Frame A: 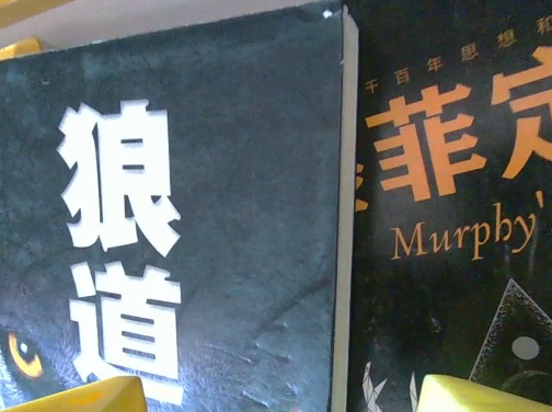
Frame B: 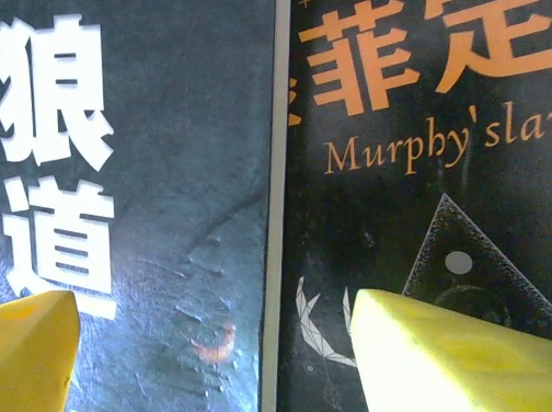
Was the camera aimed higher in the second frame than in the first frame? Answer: no
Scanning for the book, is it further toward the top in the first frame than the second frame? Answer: no
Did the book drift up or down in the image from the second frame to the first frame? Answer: down
